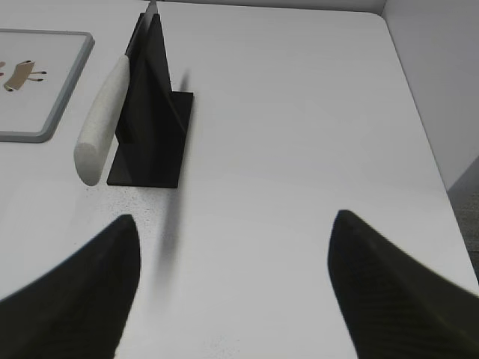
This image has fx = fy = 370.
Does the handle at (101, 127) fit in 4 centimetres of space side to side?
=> yes
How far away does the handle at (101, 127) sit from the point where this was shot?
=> 26.9 centimetres
